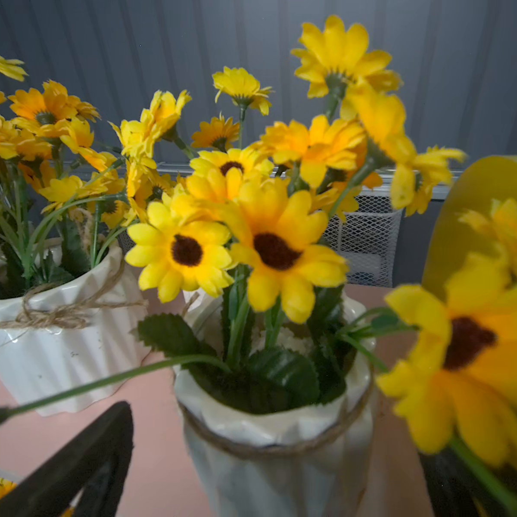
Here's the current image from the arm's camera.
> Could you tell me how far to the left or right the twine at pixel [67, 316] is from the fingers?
Left by 12.2 centimeters.
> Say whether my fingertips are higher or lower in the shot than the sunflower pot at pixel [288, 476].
Higher.
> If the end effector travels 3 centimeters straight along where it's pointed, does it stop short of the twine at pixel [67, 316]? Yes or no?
Yes.
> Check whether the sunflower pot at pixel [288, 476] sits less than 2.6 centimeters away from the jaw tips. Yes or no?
Yes.
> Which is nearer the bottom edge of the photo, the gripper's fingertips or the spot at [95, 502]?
The spot at [95, 502].
